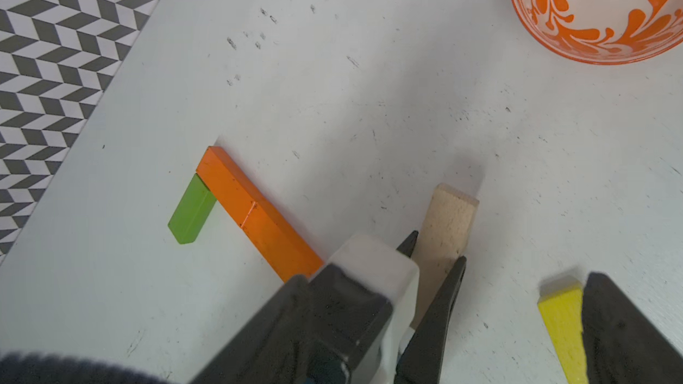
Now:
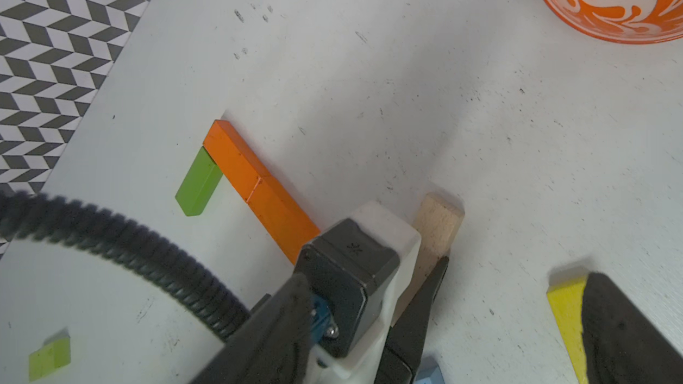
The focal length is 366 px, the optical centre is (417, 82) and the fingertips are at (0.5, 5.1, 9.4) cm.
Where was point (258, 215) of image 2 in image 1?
[253, 240]
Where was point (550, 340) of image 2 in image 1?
[542, 350]
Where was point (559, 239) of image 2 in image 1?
[548, 250]
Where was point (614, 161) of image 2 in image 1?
[596, 173]
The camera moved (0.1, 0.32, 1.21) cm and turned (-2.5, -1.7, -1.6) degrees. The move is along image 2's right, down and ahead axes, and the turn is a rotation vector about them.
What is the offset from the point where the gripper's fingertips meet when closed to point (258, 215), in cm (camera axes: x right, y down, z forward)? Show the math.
Same point in image 1: (253, 240)
Lens distortion: small
Corrected for the turn = (253, 240) rotated by (2.5, 1.7, 1.6) degrees = (265, 215)
Disparity in x = 265 - 258 = 7 px, too small to triangulate
Depth ≈ 31.5 cm
Right of the camera ≈ -13.7 cm
Down from the camera ≈ 10.8 cm
Offset = (right, down, depth) - fingertips = (-13.7, 10.8, 31.5) - (0.5, 5.1, 9.4) = (-14.2, 5.7, 22.1) cm
Is that point where the fingertips would close? no
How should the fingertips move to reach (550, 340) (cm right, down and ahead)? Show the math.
Same point in image 1: (542, 350)
Lens distortion: small
Corrected for the turn = (542, 350) rotated by (2.5, 1.7, 1.6) degrees = (543, 332)
Disparity in y = 332 - 340 = -8 px, too small to triangulate
Depth ≈ 21.9 cm
Right of the camera ≈ 7.9 cm
Down from the camera ≈ 14.4 cm
Offset = (right, down, depth) - fingertips = (7.9, 14.4, 21.9) - (0.5, 5.1, 9.4) = (7.4, 9.3, 12.5) cm
Is that point where the fingertips would close? no
